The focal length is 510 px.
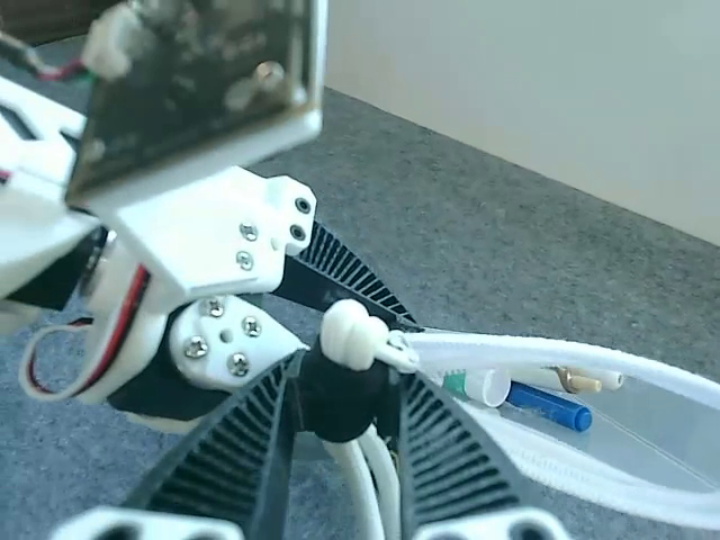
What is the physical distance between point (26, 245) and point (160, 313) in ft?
0.096

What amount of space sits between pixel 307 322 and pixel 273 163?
0.667 ft

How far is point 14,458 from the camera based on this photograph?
26.8cm

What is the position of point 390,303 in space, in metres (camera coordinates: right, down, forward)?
(0.007, 0.012, 0.189)

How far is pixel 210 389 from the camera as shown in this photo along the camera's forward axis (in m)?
0.125

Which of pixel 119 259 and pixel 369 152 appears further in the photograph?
pixel 369 152

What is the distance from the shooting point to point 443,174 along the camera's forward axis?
1.686ft

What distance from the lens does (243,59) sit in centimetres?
7.3

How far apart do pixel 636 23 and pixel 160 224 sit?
0.455m

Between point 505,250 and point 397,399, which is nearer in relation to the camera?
point 397,399

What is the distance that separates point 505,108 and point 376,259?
0.240 meters

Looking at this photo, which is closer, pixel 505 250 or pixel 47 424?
pixel 47 424

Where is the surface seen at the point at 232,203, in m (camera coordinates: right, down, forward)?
(-0.037, -0.018, 0.132)

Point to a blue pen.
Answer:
(547, 407)

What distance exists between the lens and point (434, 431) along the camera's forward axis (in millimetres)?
93

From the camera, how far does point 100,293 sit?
0.119 metres

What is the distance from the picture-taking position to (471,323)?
0.374m

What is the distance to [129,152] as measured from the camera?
7.7cm
